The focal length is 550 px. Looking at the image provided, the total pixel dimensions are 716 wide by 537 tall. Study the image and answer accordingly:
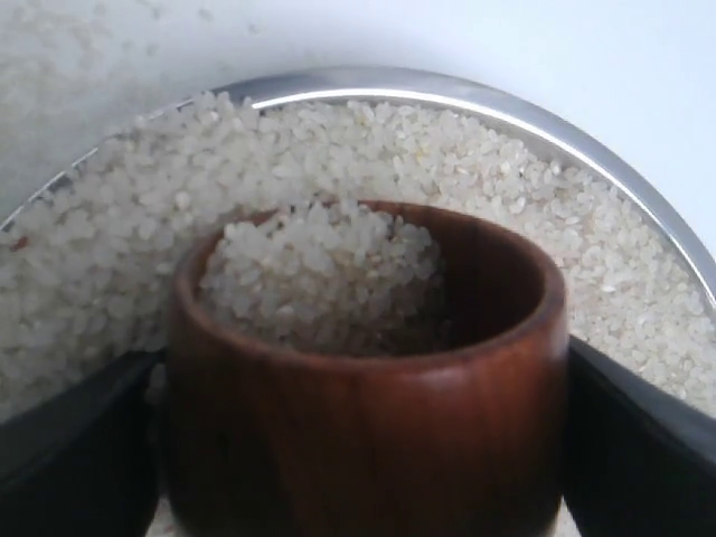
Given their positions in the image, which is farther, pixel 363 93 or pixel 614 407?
pixel 363 93

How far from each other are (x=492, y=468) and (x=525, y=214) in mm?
103

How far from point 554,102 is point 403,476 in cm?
17.9

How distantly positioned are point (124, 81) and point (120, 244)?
0.072m

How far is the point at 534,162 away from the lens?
17.0cm

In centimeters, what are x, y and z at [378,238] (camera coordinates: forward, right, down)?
(12.2, 0.5, -0.2)

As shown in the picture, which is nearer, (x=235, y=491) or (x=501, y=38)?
(x=235, y=491)

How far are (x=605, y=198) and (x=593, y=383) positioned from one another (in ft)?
0.323

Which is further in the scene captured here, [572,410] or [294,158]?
[294,158]

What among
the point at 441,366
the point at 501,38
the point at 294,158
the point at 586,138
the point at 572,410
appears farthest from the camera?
the point at 501,38

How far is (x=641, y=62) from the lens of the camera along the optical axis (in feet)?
0.741

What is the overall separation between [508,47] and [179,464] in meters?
0.188

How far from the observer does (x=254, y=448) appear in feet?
0.243

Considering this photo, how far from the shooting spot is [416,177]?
157 millimetres

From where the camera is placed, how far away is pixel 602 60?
0.221m

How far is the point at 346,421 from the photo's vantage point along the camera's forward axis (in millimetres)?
69

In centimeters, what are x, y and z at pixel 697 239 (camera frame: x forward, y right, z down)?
(18.0, 11.0, -0.3)

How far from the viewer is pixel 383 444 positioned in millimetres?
70

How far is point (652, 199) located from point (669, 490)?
0.125 metres

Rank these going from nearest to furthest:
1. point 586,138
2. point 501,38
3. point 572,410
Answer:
point 572,410
point 586,138
point 501,38

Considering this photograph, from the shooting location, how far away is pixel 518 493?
8.2 centimetres

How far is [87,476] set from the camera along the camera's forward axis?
0.256ft

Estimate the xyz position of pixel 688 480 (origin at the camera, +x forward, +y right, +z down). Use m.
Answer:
(0.071, 0.042, 0.030)
